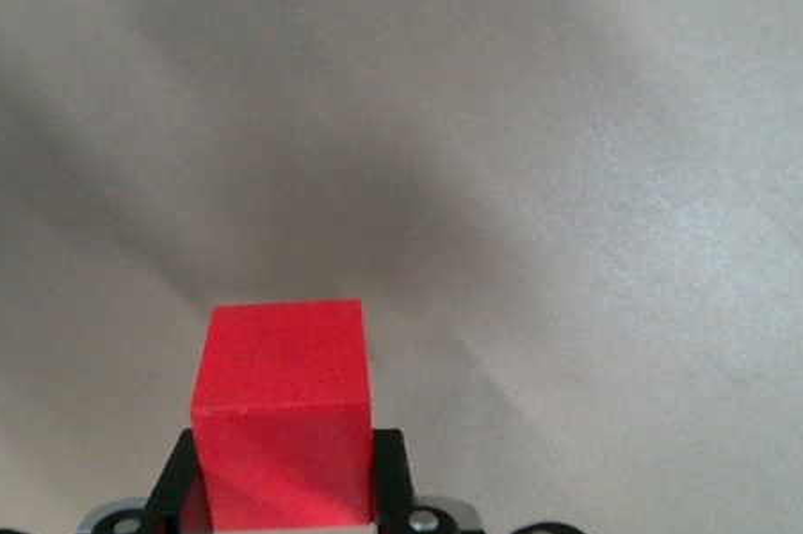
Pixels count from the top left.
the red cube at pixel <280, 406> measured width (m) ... 0.033
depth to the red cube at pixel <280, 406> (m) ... 0.127
